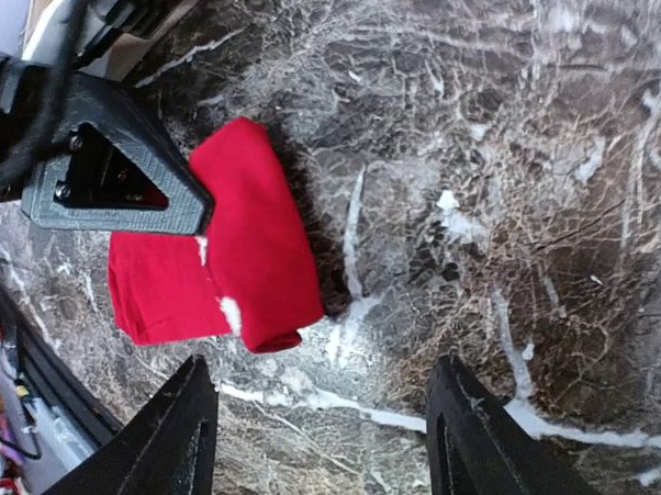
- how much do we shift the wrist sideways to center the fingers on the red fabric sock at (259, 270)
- left: 0.021 meters
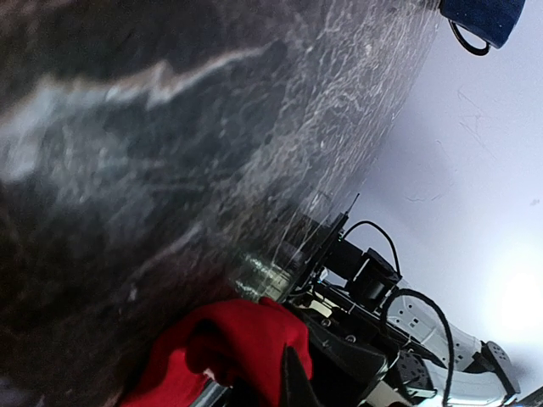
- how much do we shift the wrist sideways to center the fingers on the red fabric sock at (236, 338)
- left: 0.010 meters
